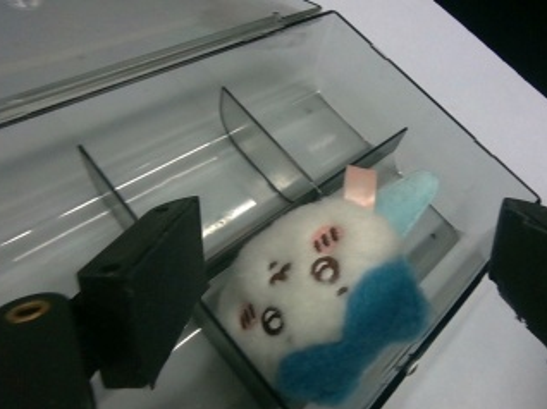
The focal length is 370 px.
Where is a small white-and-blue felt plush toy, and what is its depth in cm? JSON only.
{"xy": [322, 299], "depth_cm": 10.3}
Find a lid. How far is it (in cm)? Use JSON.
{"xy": [40, 52], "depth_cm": 17.0}
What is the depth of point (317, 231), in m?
0.111
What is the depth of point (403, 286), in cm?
10.6
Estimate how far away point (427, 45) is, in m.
0.263
